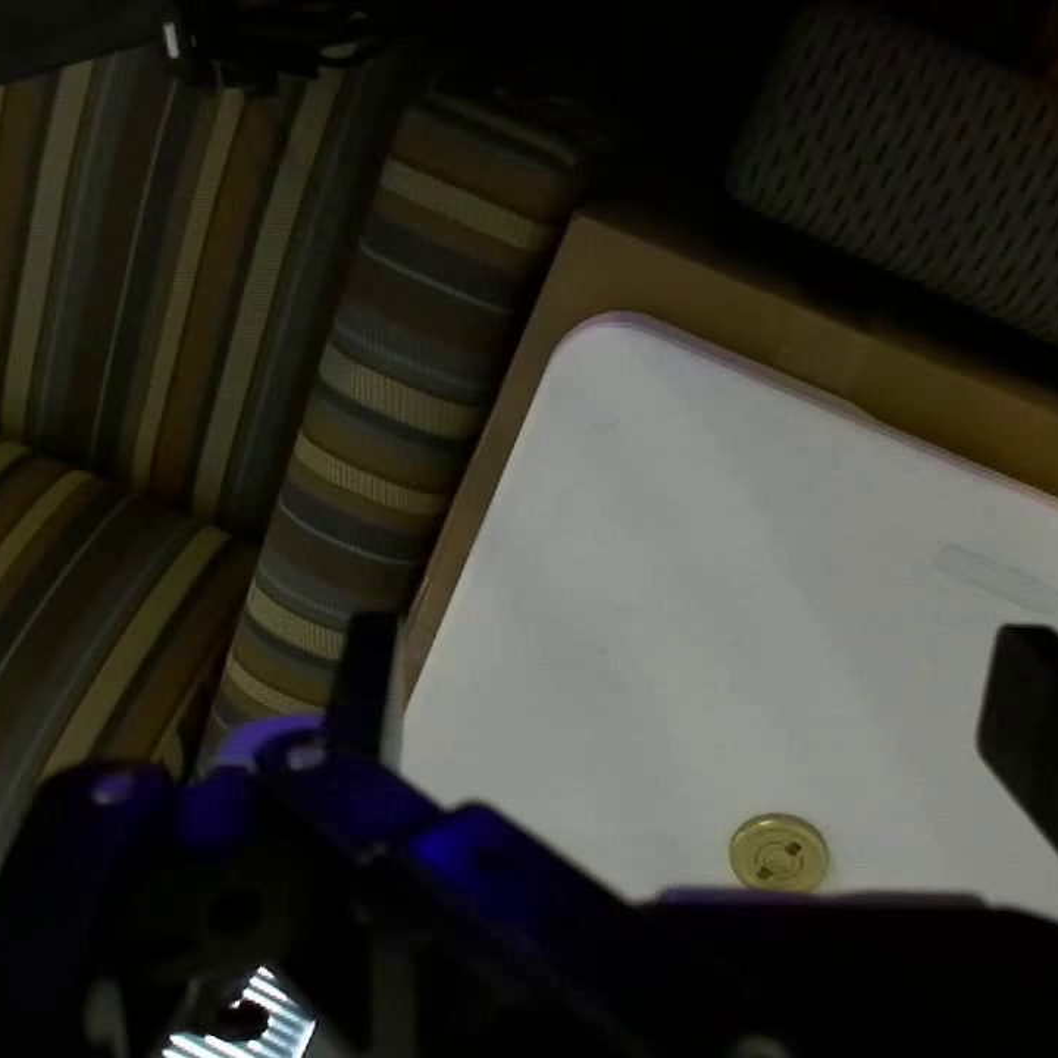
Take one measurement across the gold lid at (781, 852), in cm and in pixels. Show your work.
Physical span ≈ 6.7 cm
Opposite edges: (729, 852), (828, 852)
Apparent span = 828 − 729 = 99 px
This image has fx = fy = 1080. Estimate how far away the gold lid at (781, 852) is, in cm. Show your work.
Depth = focal length × physical span ÷ apparent span = 1080 × 6.7 ÷ 99 = 73.1 cm
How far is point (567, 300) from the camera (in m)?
0.680
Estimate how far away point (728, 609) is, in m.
0.698
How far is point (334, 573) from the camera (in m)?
0.805
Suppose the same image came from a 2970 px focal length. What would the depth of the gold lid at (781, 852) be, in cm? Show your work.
Depth = focal length × physical span ÷ apparent span = 2970 × 6.7 ÷ 99 = 201.0 cm
